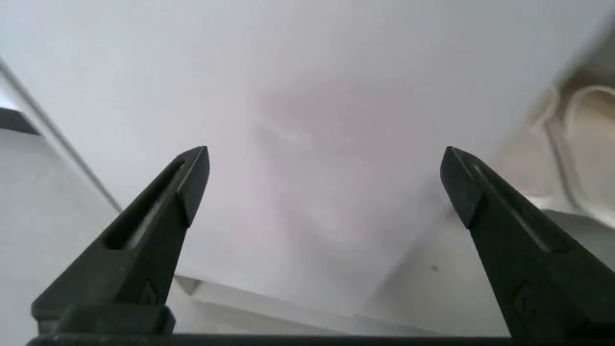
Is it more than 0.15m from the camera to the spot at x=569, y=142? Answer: yes
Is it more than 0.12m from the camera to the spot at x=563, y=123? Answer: yes
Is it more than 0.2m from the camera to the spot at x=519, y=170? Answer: yes
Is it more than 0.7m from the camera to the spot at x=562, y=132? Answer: no
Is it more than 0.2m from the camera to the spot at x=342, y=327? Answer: yes
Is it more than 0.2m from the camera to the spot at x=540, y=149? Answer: yes
